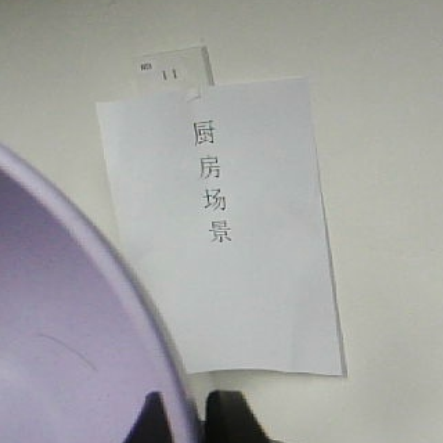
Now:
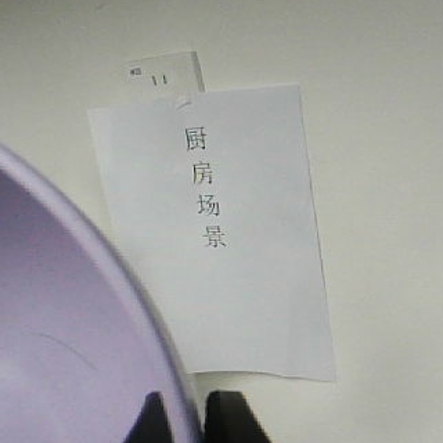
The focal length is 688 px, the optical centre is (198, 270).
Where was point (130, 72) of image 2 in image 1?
[141, 67]
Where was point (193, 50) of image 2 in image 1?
[203, 45]
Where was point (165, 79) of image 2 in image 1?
[175, 73]
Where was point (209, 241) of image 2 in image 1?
[215, 236]
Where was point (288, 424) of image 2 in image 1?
[294, 414]
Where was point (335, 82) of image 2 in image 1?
[343, 75]
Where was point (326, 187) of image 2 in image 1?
[333, 179]
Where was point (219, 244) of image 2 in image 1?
[225, 239]
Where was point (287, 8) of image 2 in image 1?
[296, 4]
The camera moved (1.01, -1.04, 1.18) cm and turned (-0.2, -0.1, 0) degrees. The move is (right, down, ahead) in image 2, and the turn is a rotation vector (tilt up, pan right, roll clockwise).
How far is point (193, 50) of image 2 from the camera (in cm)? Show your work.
Same point in image 1: (203, 45)
Lens distortion: small
Corrected for the turn = (203, 45) rotated by (0.2, 0.1, 0) degrees = (204, 42)
Disparity in x = 204 - 193 = 11 px
Pixels from centre = 204 - 198 = 6 px
Depth = (focal length * move right - pixels from centre * move ahead) / disparity = (688 * 1.01 - 6 * 1.18) / 11 = (694.88 - 7.08) / 11 = 687.8 / 11 = 62.5 cm
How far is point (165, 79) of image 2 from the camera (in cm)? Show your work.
Same point in image 1: (175, 73)
Lens distortion: small
Corrected for the turn = (175, 73) rotated by (0.2, 0.1, 0) degrees = (176, 70)
Disparity in x = 176 - 165 = 11 px
Pixels from centre = 176 - 198 = -22 px
Depth = (focal length * move right - pixels from centre * move ahead) / disparity = (688 * 1.01 - (-22) * 1.18) / 11 = (694.88 - (-25.96)) / 11 = 720.84 / 11 = 65.5 cm
